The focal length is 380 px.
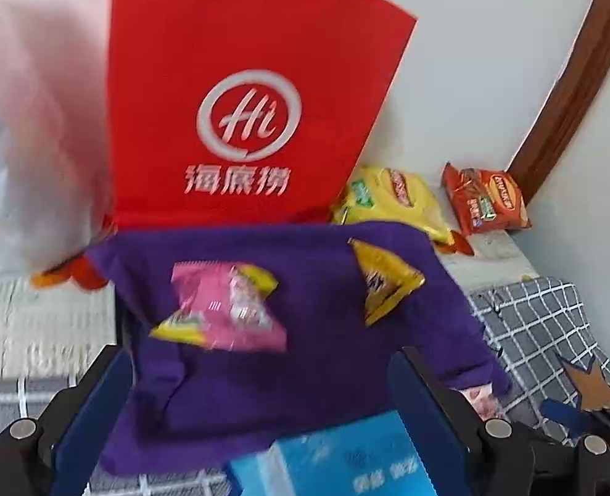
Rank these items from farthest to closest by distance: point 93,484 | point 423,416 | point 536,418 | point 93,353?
point 536,418, point 93,353, point 93,484, point 423,416

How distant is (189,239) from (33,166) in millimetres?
162

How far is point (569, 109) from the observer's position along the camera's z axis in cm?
52.8

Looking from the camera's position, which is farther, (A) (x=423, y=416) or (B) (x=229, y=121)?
(B) (x=229, y=121)

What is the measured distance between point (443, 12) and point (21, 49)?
44.8cm

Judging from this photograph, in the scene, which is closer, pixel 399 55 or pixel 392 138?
pixel 399 55

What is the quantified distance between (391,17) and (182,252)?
277mm

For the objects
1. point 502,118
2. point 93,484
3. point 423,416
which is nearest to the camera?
point 423,416

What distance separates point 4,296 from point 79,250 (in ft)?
0.296

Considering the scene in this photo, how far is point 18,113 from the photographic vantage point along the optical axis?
0.643ft

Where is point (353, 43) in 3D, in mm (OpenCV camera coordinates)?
(41, -157, 261)

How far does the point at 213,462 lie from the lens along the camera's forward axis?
221 mm

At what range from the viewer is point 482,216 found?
555mm

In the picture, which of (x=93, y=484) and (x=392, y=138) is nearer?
(x=93, y=484)

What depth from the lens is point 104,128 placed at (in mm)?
338

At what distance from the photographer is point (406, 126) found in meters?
0.506

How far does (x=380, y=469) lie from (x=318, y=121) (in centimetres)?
27.3

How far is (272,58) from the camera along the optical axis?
0.255 meters

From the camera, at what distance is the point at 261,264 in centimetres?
38.1

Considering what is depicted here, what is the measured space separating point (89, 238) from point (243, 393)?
210mm

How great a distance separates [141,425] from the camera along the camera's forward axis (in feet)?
0.695

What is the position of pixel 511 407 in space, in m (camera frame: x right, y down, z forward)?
(0.227, 0.168, 0.338)

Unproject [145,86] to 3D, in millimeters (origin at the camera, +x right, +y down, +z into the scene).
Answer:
(-112, -118, 237)
